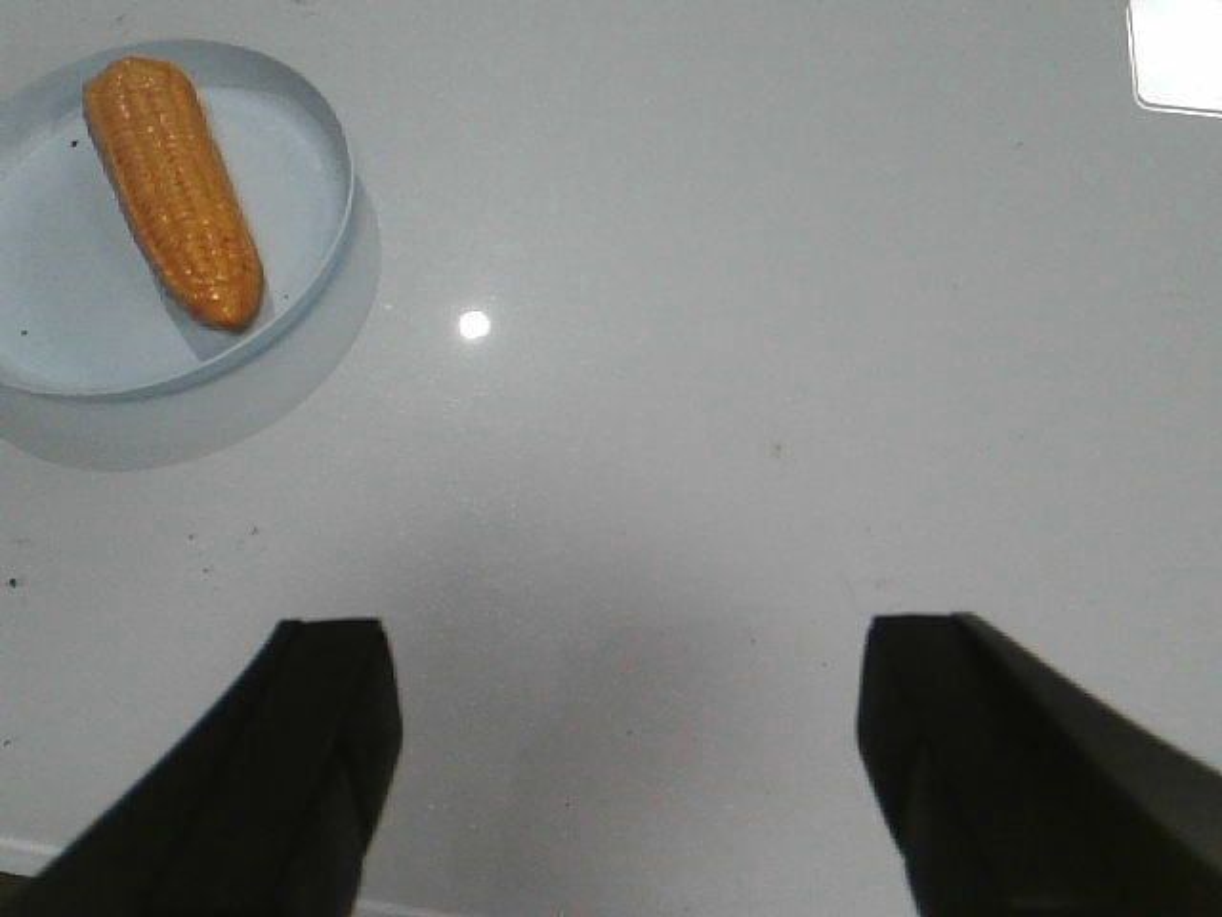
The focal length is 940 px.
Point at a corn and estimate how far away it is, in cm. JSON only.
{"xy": [155, 144], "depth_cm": 38.3}
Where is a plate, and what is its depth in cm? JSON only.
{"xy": [90, 329], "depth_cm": 39.4}
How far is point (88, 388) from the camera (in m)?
0.380
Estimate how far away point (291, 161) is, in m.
0.429
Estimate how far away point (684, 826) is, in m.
0.311
